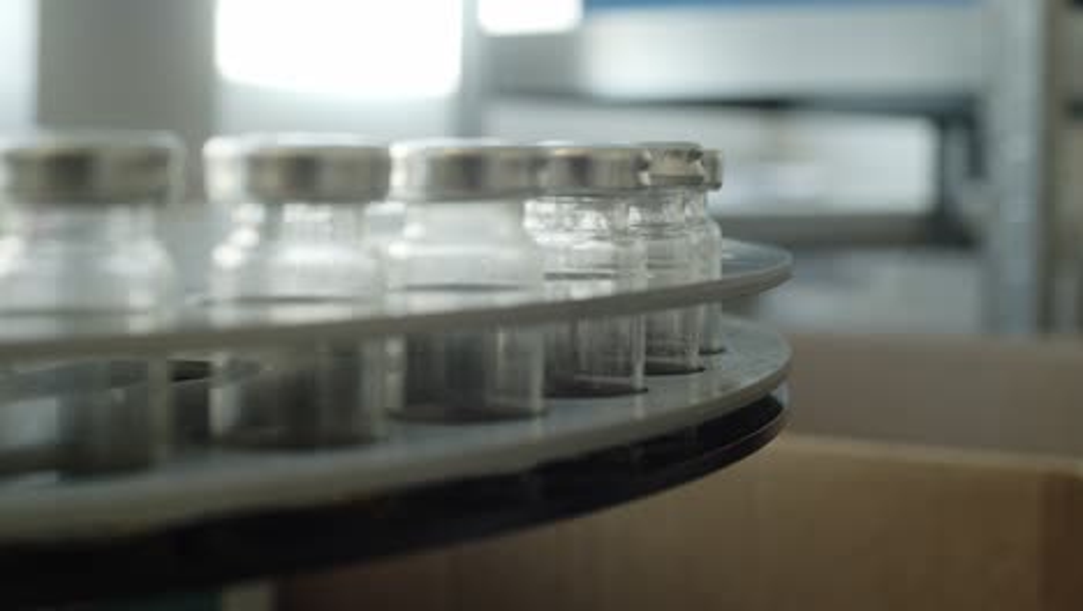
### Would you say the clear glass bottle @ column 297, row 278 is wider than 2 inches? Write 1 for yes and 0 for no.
0

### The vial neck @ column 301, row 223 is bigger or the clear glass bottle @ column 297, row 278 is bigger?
The clear glass bottle.

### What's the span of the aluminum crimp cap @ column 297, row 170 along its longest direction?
0.8 inches.

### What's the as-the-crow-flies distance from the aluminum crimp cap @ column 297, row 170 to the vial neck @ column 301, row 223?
0.7 inches.

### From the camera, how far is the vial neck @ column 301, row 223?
9.8 inches.

